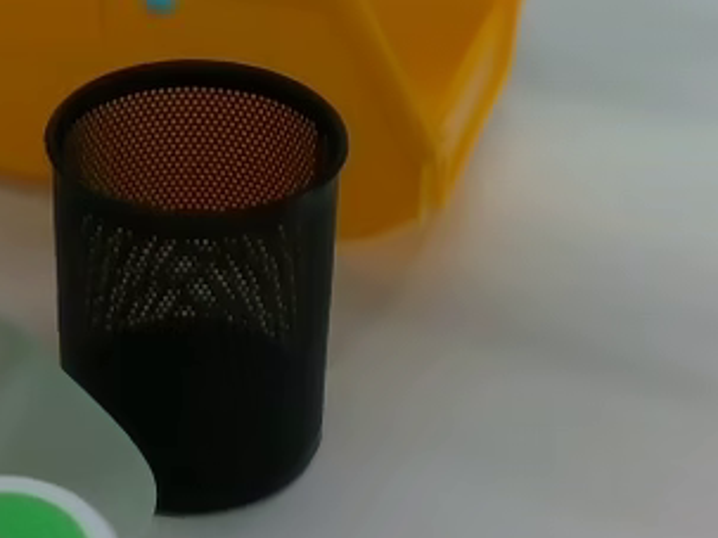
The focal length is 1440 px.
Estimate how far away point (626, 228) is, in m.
0.53
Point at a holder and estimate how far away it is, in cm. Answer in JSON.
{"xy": [195, 278], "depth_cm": 37.0}
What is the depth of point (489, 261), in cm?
51.5
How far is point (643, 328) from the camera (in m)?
0.48
